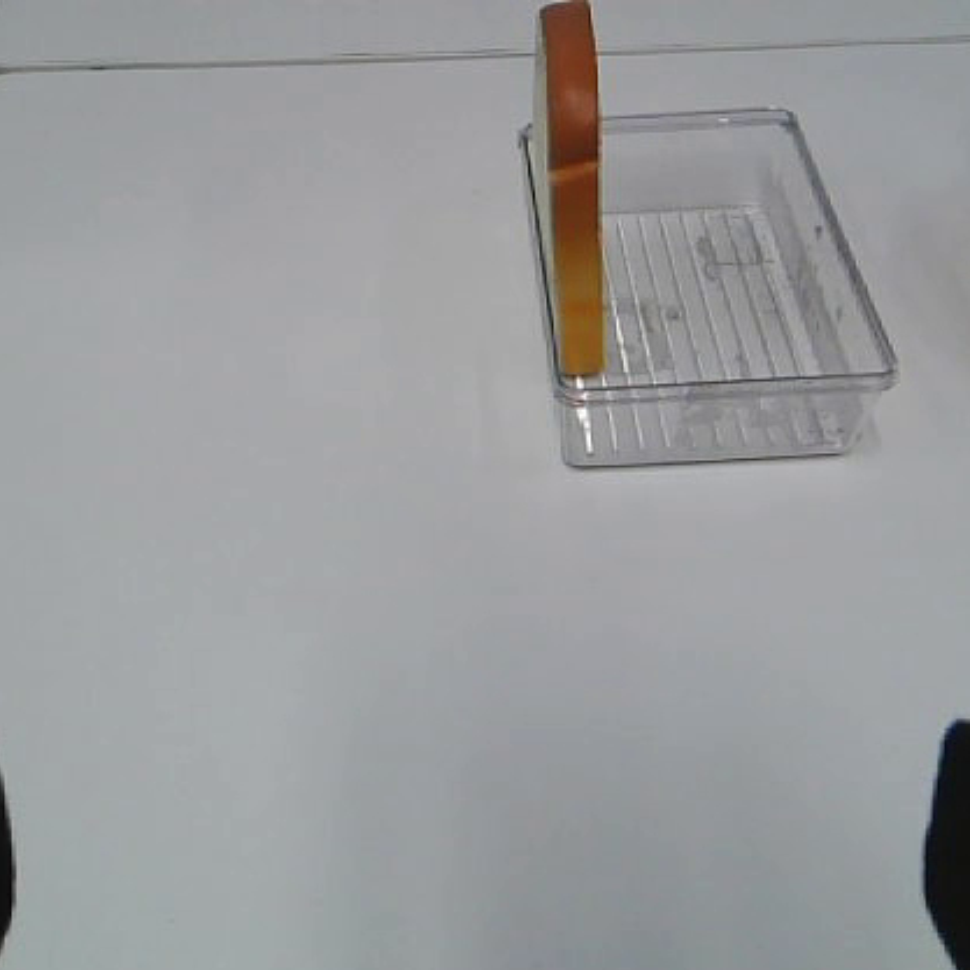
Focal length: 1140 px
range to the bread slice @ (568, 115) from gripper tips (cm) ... 36.4
